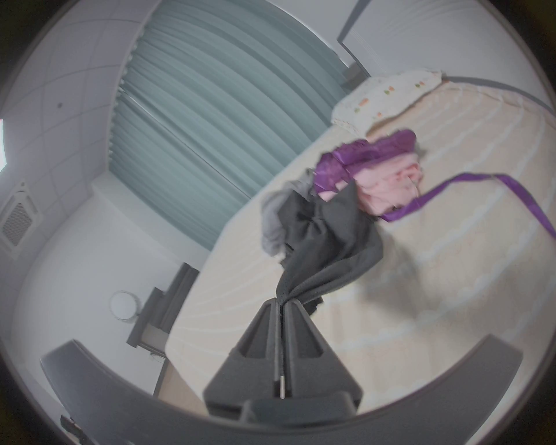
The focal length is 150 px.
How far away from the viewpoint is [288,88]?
1.04 metres

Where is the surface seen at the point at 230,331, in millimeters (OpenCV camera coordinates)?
(-144, 328, 382)

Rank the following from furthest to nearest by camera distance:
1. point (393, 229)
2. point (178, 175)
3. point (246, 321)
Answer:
point (178, 175), point (246, 321), point (393, 229)

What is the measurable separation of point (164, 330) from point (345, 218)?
9.082 ft

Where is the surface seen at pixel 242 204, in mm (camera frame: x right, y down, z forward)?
(-469, -245, 1949)

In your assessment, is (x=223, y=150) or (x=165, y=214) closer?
(x=223, y=150)

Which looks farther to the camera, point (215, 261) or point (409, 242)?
point (215, 261)

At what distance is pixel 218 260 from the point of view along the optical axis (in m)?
1.01

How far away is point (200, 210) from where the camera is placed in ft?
6.95

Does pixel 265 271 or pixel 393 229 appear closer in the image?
pixel 393 229

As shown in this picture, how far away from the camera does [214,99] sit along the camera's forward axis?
45.01 inches

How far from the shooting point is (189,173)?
1729 mm

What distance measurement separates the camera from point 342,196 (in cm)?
25.8

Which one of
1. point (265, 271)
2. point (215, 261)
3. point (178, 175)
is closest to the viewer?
point (265, 271)

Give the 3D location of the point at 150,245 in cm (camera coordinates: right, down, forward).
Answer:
(-235.9, 41.7, 222.9)

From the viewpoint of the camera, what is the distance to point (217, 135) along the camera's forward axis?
139.2 centimetres

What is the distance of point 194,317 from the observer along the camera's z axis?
26.60 inches

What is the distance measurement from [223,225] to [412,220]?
2.33 m

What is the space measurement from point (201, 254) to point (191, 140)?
2027 millimetres

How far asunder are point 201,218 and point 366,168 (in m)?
2.42

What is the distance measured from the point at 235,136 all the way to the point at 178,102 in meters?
0.80

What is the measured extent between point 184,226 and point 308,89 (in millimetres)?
2667

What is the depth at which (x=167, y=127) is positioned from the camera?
4.364ft
